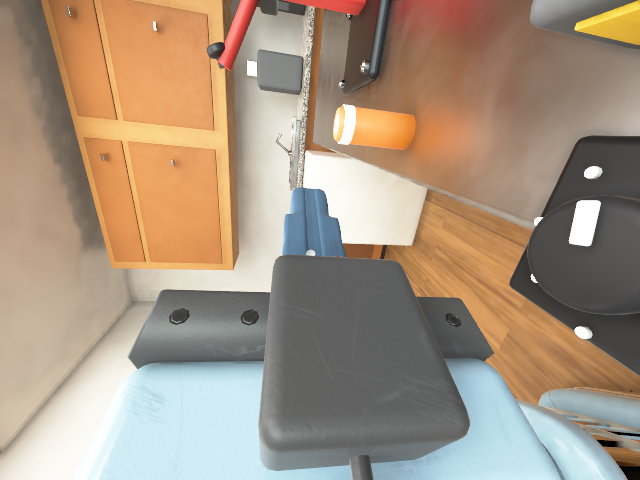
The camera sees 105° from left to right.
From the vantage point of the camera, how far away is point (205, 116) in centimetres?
185.8

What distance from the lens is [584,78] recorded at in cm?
11.4

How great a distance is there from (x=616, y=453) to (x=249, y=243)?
9.170ft

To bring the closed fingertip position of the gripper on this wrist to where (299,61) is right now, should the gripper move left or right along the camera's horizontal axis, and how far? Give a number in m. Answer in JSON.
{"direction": "left", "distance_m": 0.136}

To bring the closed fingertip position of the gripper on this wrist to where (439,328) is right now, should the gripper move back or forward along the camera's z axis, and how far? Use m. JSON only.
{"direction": "back", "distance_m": 0.084}

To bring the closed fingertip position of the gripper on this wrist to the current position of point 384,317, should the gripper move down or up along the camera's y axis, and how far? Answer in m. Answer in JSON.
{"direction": "down", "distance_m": 0.036}

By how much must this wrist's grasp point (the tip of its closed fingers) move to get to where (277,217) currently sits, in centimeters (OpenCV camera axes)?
(-47.4, -23.5, 263.2)

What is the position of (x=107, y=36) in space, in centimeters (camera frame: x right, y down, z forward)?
(-138.6, -132.7, 160.1)

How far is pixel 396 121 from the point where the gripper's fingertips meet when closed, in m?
0.163

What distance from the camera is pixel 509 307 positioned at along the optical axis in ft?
3.613

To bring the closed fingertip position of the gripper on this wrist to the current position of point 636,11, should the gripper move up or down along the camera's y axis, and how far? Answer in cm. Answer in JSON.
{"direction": "up", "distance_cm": 4.2}

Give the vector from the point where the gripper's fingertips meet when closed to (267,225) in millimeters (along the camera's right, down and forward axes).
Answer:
(-592, -145, 2654)

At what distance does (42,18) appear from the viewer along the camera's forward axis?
172.6 centimetres

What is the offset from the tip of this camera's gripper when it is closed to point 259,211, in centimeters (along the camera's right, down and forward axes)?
(-66.4, -29.6, 257.5)

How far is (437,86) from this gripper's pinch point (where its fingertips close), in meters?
0.177

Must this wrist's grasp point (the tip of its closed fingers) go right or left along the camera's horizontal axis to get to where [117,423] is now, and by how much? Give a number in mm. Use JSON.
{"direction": "left", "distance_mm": 29}

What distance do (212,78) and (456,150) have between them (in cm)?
212.3

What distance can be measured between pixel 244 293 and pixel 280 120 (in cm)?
263.3

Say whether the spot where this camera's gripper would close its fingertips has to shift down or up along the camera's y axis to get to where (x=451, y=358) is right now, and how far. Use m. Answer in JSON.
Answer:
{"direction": "down", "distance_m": 0.054}

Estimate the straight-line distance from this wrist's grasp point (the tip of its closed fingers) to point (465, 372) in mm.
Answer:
118
